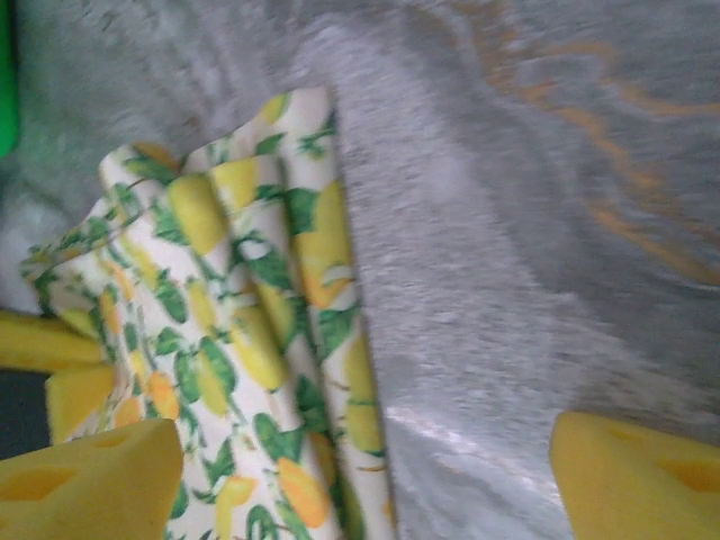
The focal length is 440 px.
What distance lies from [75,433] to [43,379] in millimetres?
37

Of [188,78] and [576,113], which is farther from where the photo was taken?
[188,78]

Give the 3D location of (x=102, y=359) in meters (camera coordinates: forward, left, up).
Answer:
(0.242, 0.144, -0.049)

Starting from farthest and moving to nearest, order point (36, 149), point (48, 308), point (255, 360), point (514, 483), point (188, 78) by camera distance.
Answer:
point (36, 149) > point (48, 308) > point (188, 78) > point (255, 360) > point (514, 483)

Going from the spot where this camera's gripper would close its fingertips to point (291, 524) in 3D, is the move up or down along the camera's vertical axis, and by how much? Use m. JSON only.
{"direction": "down", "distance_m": 0.045}

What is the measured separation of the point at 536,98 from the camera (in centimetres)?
9.2

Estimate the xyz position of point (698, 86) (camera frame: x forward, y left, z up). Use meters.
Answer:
(0.075, -0.058, 0.032)

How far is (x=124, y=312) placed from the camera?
8.00 inches

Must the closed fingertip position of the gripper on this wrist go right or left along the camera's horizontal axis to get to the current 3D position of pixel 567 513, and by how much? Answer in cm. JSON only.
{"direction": "right", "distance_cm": 4.1}

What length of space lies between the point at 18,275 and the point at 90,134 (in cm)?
20.1

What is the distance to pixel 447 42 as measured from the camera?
0.10 meters

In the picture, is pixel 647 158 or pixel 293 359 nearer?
pixel 647 158

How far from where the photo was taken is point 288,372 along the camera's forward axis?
0.424ft

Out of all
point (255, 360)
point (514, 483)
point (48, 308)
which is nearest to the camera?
point (514, 483)

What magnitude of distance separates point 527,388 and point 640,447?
29 mm

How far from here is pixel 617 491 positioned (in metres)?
0.07

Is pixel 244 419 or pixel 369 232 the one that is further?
pixel 244 419

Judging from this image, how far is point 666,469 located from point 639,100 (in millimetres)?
65

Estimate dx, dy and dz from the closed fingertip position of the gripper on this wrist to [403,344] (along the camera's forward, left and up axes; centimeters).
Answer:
(2.9, -1.1, 1.5)

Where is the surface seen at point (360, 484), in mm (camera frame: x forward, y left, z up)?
(131, 0, -64)

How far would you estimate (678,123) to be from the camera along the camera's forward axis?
0.08 meters

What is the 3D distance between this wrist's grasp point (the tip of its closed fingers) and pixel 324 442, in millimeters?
44

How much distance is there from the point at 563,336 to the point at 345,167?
7.3 cm

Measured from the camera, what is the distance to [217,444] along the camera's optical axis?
0.541ft

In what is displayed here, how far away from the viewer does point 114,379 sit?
22.8cm

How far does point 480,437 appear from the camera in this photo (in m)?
0.11
